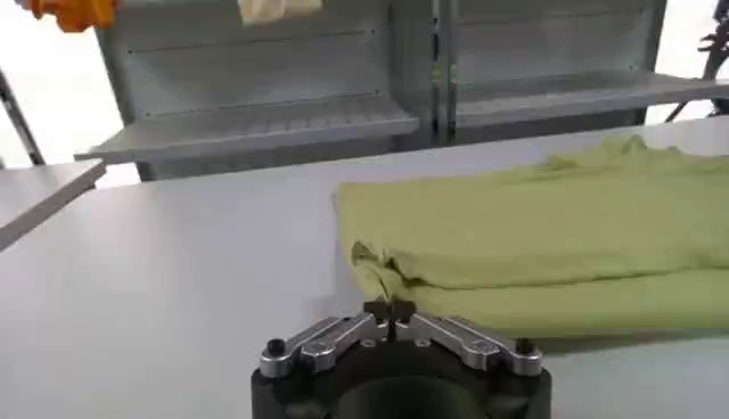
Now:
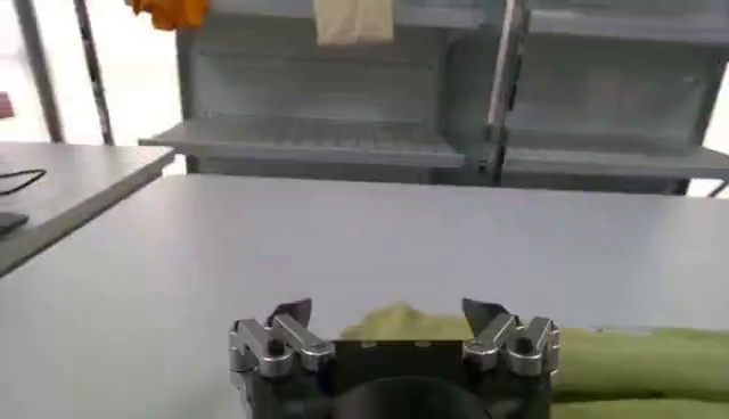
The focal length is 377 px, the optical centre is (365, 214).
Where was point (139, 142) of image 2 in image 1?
[75, 158]
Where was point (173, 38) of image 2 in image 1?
[95, 40]
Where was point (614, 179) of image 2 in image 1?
[573, 118]
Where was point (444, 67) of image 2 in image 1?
[387, 29]
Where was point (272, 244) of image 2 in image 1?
[199, 249]
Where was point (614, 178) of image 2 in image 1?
[573, 117]
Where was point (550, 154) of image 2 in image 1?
[504, 103]
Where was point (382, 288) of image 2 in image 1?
[311, 278]
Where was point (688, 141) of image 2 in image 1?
[641, 68]
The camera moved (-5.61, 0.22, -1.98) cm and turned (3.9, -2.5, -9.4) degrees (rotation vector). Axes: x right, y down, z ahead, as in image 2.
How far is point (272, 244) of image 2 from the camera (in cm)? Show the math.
In image 1: (199, 249)
Lens distortion: small
With the camera's turn undone = (199, 249) rotated by (-3.9, 2.5, 9.4) degrees = (212, 248)
Shift in x = 212 - 272 = -60 px
Pixels from centre = 212 - 365 = -153 px
Depth = (focal length * move right - pixels from centre * move ahead) / shift = (377 * (-5.61) - (-153) * (-1.98)) / (-60) = (-2114.97 - 302.94) / (-60) = -2417.91 / (-60) = 40.3 cm
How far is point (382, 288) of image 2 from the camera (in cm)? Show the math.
In image 1: (311, 278)
Lens distortion: small
With the camera's turn undone = (311, 278) rotated by (-3.9, 2.5, 9.4) degrees = (315, 296)
Shift in x = 315 - 382 = -67 px
Pixels from centre = 315 - 365 = -50 px
Depth = (focal length * move right - pixels from centre * move ahead) / shift = (377 * (-5.61) - (-50) * (-1.98)) / (-67) = (-2114.97 - 99) / (-67) = -2213.97 / (-67) = 33.0 cm
